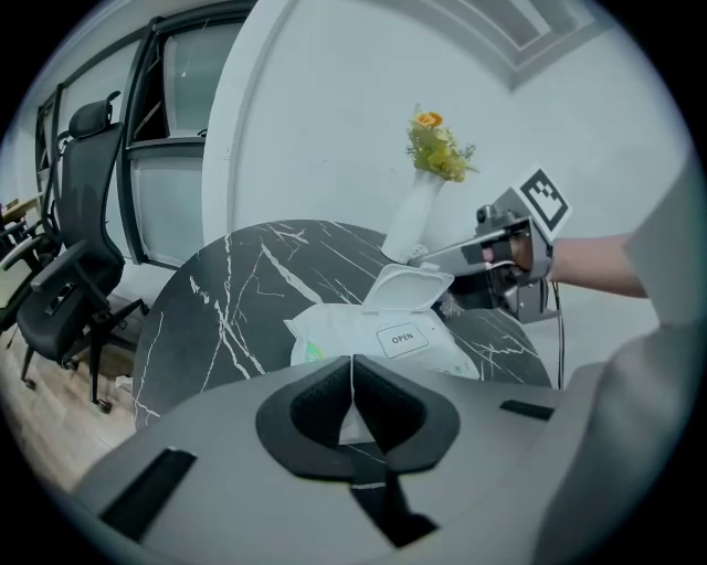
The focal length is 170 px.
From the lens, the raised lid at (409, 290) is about 5.9 in away.
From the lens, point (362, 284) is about 11.9 in away.
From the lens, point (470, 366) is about 5.6 in away.
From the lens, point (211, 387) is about 4.1 in away.
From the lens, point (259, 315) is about 7.1 in away.
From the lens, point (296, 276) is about 10.3 in away.
